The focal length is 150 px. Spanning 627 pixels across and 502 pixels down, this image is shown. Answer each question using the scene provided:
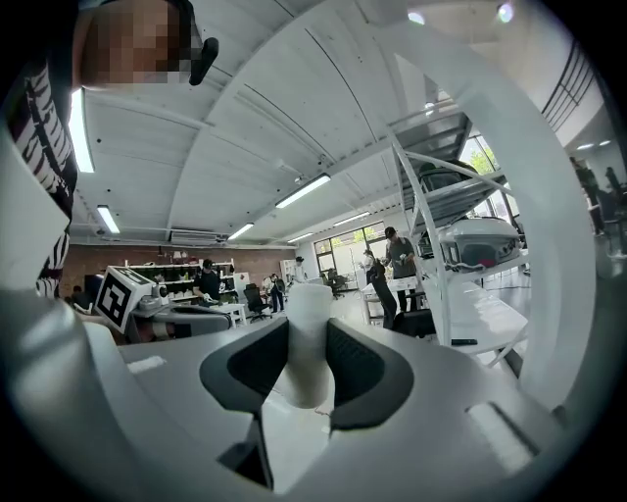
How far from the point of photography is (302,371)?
87mm

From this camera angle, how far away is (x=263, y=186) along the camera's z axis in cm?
268.6

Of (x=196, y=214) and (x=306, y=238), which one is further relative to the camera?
(x=306, y=238)

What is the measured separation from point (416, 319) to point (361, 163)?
229.8 centimetres

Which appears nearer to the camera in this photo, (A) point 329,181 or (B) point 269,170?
(B) point 269,170

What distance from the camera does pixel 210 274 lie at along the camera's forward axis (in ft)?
8.501

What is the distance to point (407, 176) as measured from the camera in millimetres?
1181

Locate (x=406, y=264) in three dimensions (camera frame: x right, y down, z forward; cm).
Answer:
(168.4, 31.4, 233.9)

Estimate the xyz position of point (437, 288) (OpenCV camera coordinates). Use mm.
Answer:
(1581, 528, 1477)

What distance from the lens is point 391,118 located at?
58.26 inches

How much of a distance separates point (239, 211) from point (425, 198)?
12.138ft

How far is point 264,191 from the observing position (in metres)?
2.857

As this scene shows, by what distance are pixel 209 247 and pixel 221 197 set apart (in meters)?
2.645

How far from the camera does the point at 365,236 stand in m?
5.264

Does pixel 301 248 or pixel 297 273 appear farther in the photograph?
pixel 301 248

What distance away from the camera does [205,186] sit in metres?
2.193

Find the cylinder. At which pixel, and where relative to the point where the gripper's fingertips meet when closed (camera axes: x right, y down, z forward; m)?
(306, 338), offset (0.004, 0.010, -0.015)

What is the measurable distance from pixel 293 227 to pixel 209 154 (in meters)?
3.721
